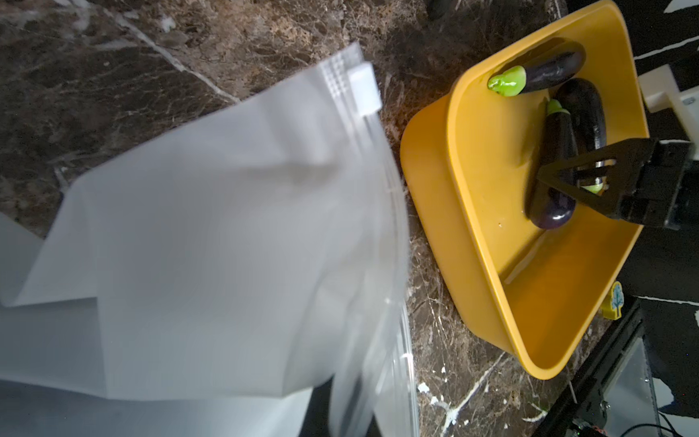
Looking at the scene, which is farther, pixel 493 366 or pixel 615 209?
pixel 493 366

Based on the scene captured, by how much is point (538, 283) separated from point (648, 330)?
1.399ft

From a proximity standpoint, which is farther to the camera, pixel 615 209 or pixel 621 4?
pixel 621 4

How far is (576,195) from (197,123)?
33.2 centimetres

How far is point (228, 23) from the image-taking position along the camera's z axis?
0.176 metres

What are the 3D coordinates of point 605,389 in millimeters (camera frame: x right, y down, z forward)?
(393, 245, 448)

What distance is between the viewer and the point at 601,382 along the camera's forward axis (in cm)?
43.9

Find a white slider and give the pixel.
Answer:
(364, 90)

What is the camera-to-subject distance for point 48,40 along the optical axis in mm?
131

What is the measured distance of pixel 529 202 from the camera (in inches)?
14.07

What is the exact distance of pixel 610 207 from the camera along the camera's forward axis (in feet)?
0.804

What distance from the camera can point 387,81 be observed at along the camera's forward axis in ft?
0.805

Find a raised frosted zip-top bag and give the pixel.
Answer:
(214,234)

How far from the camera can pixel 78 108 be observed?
0.452 feet

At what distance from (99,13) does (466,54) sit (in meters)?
0.322

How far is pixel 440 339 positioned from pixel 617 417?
439 millimetres

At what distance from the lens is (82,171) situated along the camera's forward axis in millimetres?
139

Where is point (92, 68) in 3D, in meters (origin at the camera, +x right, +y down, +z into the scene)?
(-0.145, -0.079, 0.140)

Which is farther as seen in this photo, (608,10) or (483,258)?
(608,10)
